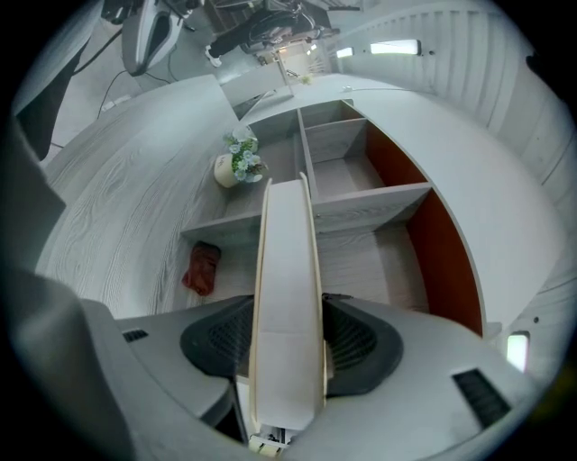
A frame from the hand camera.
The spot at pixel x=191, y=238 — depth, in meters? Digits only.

0.327

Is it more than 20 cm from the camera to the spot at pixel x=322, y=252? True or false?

true

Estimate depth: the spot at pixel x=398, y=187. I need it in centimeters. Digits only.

18.4

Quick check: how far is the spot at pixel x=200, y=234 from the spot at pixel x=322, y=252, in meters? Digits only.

0.302

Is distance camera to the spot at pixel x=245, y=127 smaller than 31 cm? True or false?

false

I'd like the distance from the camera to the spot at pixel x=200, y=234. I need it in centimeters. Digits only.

31.0

